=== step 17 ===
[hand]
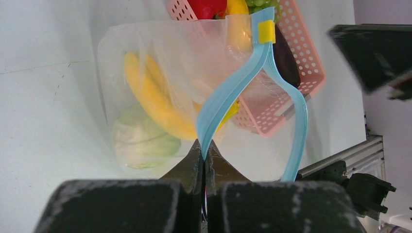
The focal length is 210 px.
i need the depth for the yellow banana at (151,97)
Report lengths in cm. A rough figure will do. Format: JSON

{"result_cm": 28}

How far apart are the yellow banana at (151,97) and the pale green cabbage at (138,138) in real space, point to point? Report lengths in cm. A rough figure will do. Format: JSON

{"result_cm": 6}

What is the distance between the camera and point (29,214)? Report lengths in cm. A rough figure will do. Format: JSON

{"result_cm": 29}

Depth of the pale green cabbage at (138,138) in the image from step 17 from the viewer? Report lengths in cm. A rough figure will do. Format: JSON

{"result_cm": 28}

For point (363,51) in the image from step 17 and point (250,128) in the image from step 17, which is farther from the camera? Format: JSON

{"result": "point (250,128) in the image from step 17"}

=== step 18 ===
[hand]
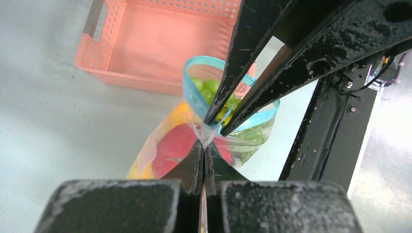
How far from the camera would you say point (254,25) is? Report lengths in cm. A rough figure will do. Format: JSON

{"result_cm": 9}

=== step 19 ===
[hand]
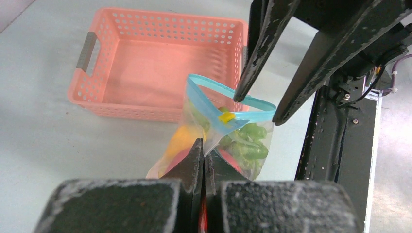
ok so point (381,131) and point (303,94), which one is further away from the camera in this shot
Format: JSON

{"result": "point (381,131)"}

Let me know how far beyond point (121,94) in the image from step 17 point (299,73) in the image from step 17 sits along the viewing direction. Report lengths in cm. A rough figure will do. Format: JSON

{"result_cm": 14}

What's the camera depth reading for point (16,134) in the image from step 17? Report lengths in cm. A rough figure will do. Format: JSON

{"result_cm": 28}

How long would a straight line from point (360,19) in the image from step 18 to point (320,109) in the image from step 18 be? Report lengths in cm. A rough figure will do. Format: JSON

{"result_cm": 42}

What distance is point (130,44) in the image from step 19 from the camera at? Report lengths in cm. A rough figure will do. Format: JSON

{"result_cm": 47}

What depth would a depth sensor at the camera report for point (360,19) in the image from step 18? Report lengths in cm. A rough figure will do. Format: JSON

{"result_cm": 7}

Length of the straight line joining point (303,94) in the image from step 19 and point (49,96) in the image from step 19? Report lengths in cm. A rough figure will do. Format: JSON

{"result_cm": 48}

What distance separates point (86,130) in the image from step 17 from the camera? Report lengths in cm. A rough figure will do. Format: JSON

{"result_cm": 32}

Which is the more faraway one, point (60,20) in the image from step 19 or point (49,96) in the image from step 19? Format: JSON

{"result": "point (60,20) in the image from step 19"}

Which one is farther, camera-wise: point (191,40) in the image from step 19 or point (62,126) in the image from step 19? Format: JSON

{"result": "point (191,40) in the image from step 19"}

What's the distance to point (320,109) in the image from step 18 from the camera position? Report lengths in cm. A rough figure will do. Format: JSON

{"result_cm": 44}

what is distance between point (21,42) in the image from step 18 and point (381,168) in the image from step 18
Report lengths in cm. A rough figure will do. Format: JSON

{"result_cm": 78}

